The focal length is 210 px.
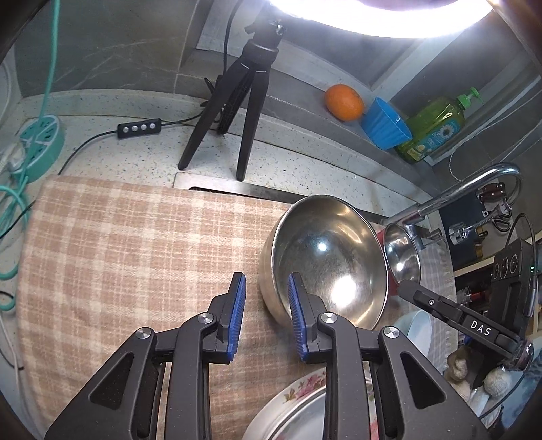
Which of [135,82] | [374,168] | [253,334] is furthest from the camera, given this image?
[374,168]

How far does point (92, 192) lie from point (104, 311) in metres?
0.126

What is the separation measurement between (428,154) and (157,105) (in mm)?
583

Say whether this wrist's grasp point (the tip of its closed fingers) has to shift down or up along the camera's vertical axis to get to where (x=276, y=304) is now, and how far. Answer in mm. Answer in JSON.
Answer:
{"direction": "down", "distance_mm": 23}

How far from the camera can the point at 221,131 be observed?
296 millimetres

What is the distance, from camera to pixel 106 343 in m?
0.123

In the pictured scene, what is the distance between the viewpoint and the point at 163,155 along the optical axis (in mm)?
254

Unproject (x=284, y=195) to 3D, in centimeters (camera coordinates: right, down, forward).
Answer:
(2.7, -4.4, 31.4)

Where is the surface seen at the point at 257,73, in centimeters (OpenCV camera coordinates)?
(-0.9, -14.0, 15.6)

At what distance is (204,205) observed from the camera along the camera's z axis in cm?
21.9

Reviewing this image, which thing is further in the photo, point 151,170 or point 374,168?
point 374,168

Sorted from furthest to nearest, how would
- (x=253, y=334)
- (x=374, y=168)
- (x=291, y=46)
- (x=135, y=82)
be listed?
(x=374, y=168), (x=291, y=46), (x=135, y=82), (x=253, y=334)

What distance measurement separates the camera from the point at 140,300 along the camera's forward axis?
0.155 meters

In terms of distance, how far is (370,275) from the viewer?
0.212m

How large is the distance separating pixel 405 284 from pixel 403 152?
0.385m

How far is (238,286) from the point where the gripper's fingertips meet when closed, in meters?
0.030

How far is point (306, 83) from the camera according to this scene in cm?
34.3

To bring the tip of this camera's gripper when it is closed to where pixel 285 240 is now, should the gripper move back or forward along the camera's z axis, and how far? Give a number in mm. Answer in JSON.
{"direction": "forward", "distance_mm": 62}

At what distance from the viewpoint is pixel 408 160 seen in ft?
1.360

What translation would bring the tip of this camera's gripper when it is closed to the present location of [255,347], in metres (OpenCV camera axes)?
(-0.011, 0.088, 0.050)

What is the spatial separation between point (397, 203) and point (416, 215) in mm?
185

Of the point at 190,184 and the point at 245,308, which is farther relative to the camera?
the point at 190,184

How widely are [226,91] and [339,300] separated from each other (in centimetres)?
24.2

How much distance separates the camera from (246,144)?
23.6 cm

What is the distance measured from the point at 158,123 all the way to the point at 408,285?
36.9 cm

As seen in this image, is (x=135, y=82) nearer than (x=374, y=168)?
Yes

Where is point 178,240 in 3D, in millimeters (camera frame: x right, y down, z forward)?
(-88, 16, 194)
